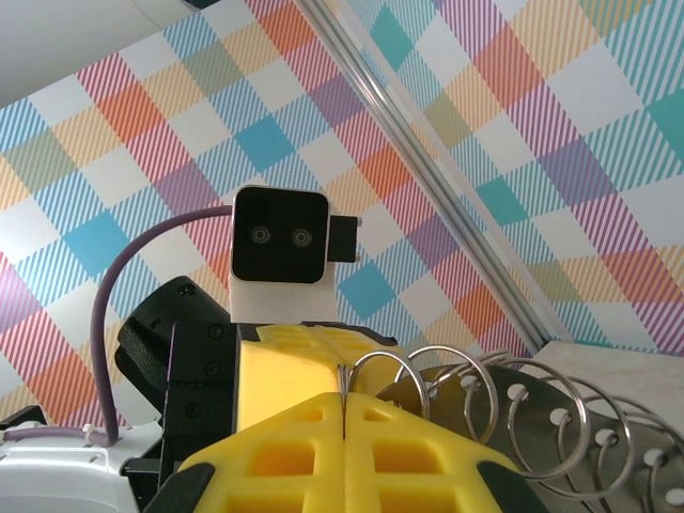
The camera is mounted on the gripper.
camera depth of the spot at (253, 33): 32.7 in
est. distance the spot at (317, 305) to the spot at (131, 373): 5.5 in
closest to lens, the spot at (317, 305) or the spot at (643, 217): the spot at (317, 305)
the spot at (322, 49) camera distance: 33.8 in
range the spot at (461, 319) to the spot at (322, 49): 24.5 in
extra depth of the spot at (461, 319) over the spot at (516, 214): 5.0 in
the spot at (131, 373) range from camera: 10.0 in
